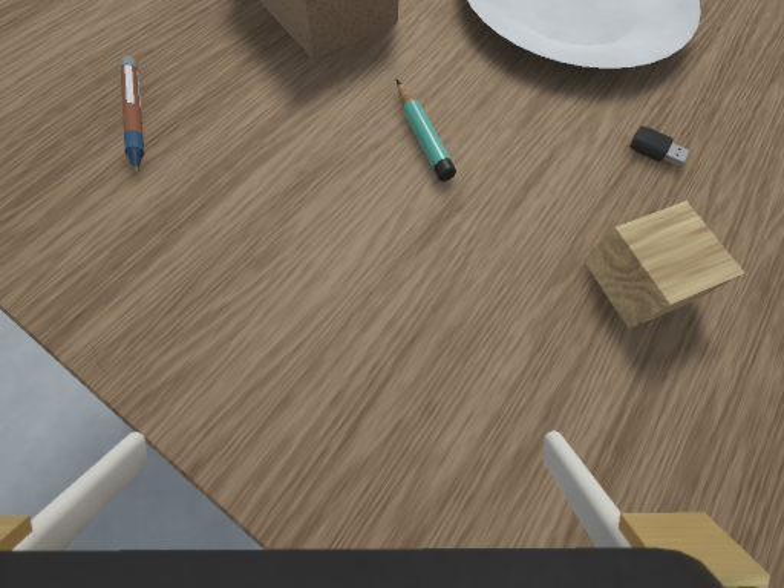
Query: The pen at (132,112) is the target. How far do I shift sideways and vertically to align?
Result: 14.6 cm to the left, 11.5 cm up
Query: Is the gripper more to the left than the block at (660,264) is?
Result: Yes
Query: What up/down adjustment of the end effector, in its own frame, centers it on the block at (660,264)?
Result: 3.1 cm up
